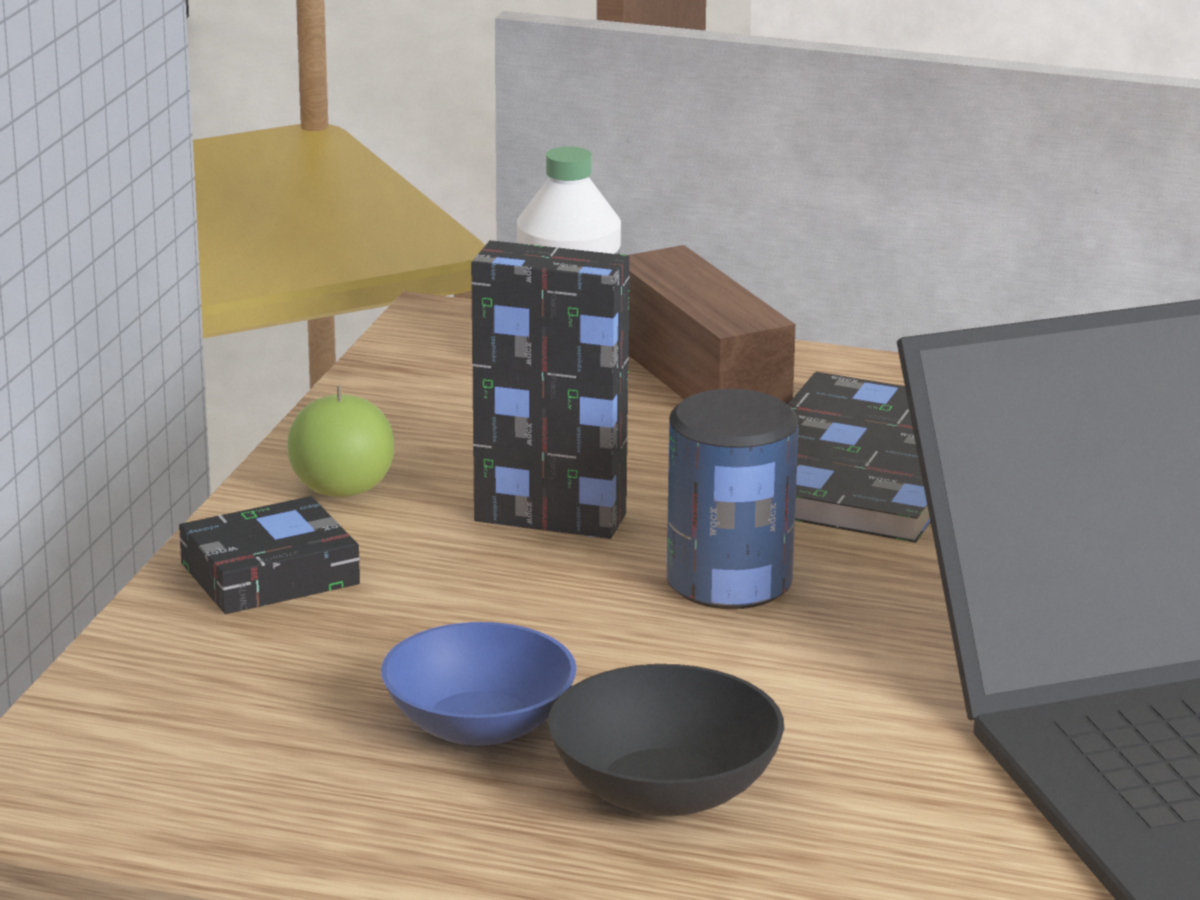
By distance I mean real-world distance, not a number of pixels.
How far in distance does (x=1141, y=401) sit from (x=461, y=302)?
634 millimetres

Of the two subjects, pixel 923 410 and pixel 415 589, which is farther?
pixel 415 589

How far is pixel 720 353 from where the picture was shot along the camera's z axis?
201.6 centimetres

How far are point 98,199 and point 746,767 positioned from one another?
75.4 centimetres

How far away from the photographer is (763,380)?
204.0 centimetres

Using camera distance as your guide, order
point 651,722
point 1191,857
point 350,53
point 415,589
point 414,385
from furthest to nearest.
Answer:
point 350,53
point 414,385
point 415,589
point 651,722
point 1191,857

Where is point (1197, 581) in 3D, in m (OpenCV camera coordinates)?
(0.329, 0.072, 1.728)

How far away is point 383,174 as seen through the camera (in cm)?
301.2

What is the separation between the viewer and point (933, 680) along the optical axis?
173.8 centimetres

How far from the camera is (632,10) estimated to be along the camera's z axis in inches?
150.86

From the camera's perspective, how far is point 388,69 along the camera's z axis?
4.743m

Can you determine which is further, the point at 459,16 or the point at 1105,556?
the point at 459,16

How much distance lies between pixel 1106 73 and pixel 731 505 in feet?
2.193

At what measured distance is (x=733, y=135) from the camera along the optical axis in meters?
2.385

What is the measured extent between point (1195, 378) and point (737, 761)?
13.68 inches

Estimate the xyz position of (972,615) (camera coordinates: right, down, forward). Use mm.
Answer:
(201, 89, 1689)

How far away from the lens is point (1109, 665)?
5.594ft
